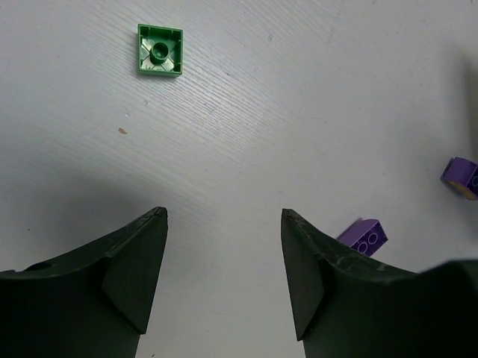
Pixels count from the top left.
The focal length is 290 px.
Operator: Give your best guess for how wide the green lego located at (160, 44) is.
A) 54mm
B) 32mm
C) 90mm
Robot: B)
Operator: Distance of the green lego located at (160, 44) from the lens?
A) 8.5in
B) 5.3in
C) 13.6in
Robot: A)
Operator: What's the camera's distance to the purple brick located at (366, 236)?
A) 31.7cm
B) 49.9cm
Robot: A)
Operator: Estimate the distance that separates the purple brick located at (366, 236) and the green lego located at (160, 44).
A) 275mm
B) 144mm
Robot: A)
